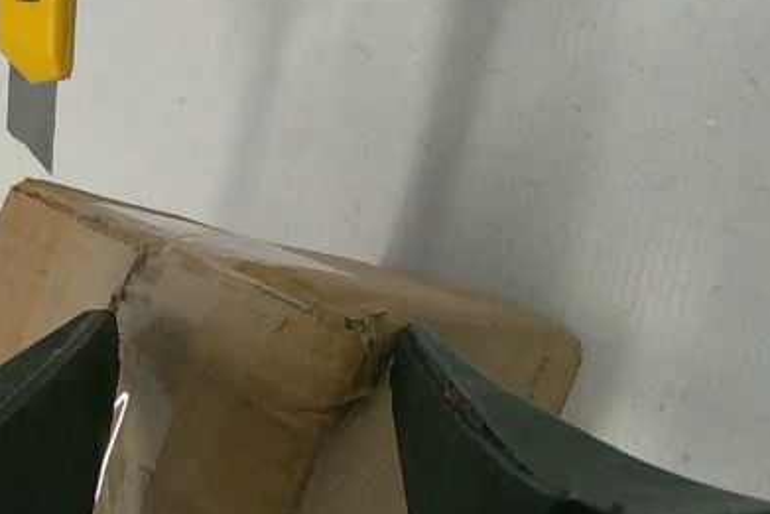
1. To line up with the gripper, should the short grey blade seen at (32,115) travel right or left across the picture?
right
2. Please state whether the box seen at (243,335) is down or up from the short grey blade seen at (32,115) in the image frame.
down
3. is the short grey blade seen at (32,115) left or right of the box seen at (243,335) in this picture?
left
4. fingertips past the short grey blade seen at (32,115) after moving the gripper 0.1 metres forward?
Yes.
